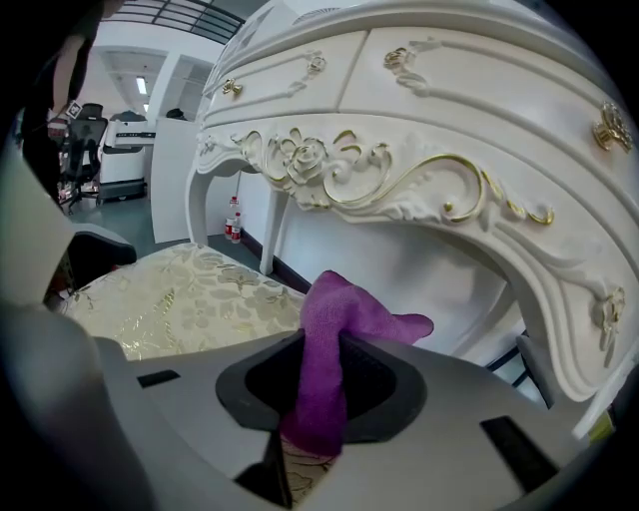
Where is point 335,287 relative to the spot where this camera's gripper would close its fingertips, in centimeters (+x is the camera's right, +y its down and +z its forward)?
(1.9, -2.5, 2.5)

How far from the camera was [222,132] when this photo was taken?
0.178 m

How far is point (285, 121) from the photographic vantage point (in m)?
0.125

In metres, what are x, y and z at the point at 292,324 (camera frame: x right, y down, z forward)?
(-0.027, 0.062, 0.127)

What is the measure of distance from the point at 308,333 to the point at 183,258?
17.3 centimetres

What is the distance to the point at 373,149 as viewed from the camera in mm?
85

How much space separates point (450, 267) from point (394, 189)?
47.6 cm

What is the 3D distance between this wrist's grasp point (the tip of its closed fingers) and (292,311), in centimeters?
4.2

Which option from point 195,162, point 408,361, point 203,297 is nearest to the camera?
point 408,361

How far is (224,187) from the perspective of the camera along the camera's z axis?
0.899m

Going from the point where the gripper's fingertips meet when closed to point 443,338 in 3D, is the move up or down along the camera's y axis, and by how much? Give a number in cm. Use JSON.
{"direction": "down", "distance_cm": 25.4}

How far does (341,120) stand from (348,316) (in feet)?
0.500

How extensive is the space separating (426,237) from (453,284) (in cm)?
18.1

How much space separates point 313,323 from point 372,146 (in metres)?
0.128

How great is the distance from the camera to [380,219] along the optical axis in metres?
0.098

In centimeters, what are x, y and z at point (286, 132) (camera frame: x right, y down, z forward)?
(-3.6, -12.5, 12.4)

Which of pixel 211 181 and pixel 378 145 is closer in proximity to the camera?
pixel 378 145

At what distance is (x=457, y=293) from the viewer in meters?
0.384

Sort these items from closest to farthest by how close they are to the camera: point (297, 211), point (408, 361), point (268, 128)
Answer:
point (408, 361) → point (268, 128) → point (297, 211)

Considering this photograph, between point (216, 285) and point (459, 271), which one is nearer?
point (216, 285)

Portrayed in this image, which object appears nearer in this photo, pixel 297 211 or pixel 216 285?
pixel 216 285

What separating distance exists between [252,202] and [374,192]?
996 mm

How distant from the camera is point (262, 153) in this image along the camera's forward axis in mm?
146

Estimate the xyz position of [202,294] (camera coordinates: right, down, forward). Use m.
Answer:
(-0.112, 0.036, 0.117)

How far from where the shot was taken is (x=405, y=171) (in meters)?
0.077

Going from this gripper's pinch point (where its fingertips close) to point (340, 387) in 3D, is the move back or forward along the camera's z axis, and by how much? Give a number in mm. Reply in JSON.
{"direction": "back", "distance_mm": 24}

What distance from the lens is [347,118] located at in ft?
0.304
